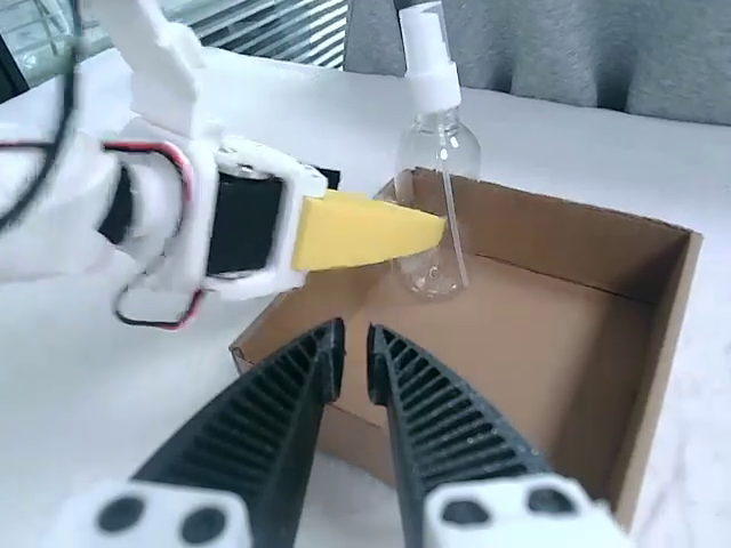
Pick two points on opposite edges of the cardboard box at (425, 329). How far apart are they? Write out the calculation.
Real size ≈ 16.4 cm
Opposite edges: (280, 297), (666, 384)
Size in the image = √((666 − 280)² + (384 − 297)²) = 396 px
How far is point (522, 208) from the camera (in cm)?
29.2
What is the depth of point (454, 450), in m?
0.093
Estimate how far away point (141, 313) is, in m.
0.330
